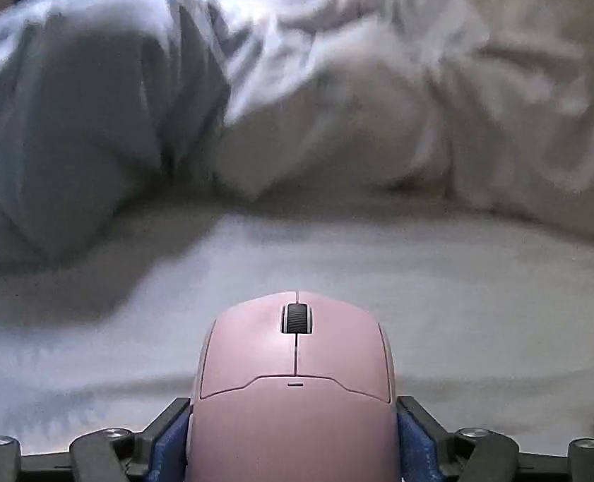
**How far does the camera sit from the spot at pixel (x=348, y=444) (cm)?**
About 11.0 centimetres

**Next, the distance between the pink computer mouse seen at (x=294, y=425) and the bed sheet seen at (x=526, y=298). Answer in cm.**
About 46.5 centimetres

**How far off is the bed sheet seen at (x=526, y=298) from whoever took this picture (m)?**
About 0.510 metres

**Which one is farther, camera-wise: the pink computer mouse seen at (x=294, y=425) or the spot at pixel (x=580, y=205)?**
The spot at pixel (x=580, y=205)

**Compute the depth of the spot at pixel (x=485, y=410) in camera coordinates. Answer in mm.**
About 350 millimetres

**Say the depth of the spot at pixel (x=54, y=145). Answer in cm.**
About 48.1 centimetres

